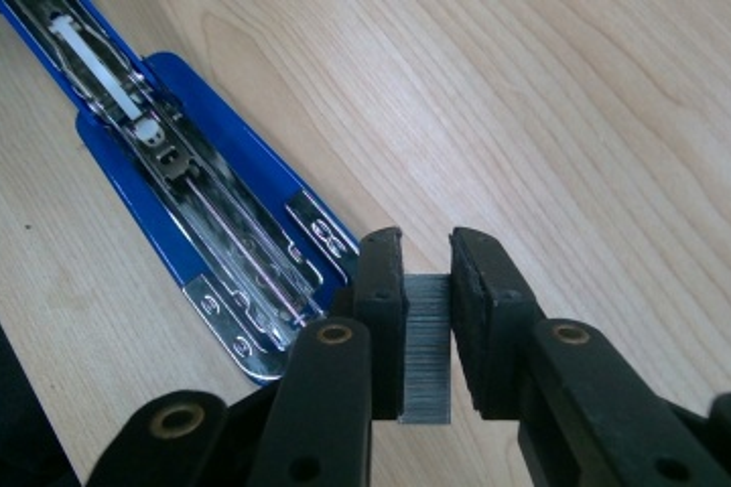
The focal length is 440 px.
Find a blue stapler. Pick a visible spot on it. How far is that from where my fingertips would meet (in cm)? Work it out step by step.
Where the fingertips would meet: at (426, 268), depth: about 11.2 cm
Blue stapler: at (256, 248), depth: about 14.5 cm
Ahead = object depth - fingertip depth = 14.5 - 11.2 = 3.3 cm
Right of the fingertips: about -5.3 cm
Down from the fingertips: about -0.5 cm
Distance = sqrt(ahead^2 + right^2 + down^2) = sqrt(3.3^2 + (-5.3)^2 + (-0.5)^2) = 6.3 cm
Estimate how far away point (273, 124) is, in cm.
17.3
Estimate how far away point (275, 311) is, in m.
0.141
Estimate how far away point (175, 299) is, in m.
0.159
